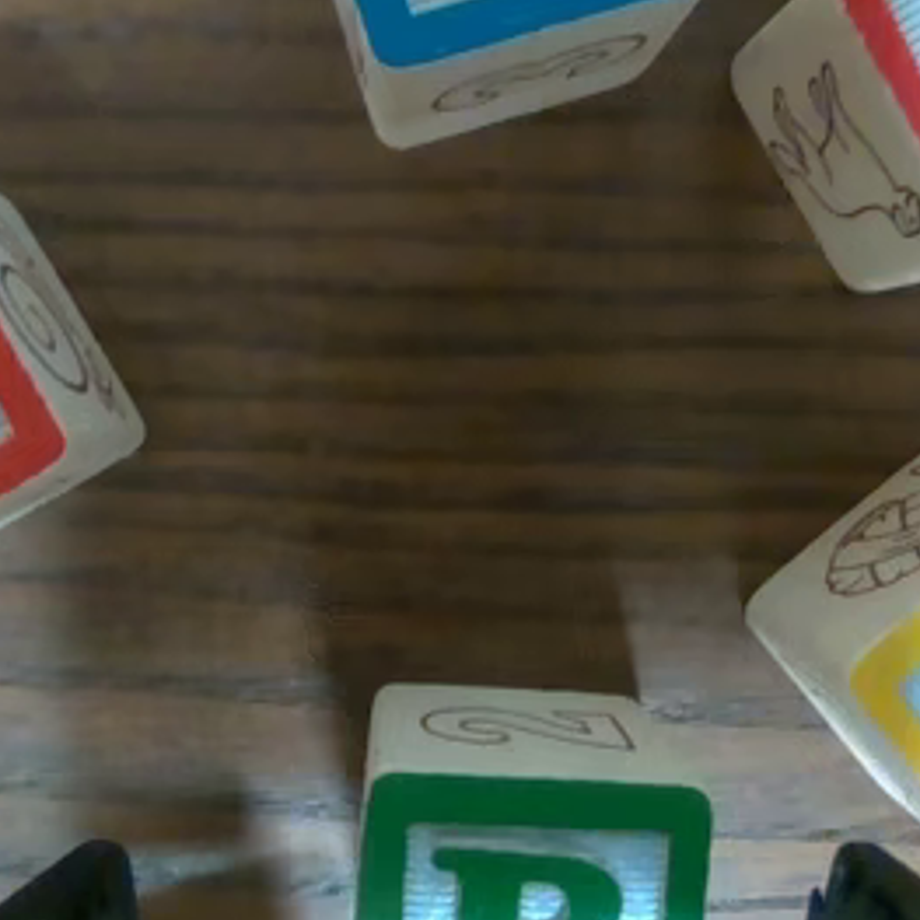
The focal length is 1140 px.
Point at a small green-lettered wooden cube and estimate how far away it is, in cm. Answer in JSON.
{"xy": [540, 823], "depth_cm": 9.7}
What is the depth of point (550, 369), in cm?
12.4
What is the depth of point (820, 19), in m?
0.097
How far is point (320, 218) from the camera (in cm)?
12.1
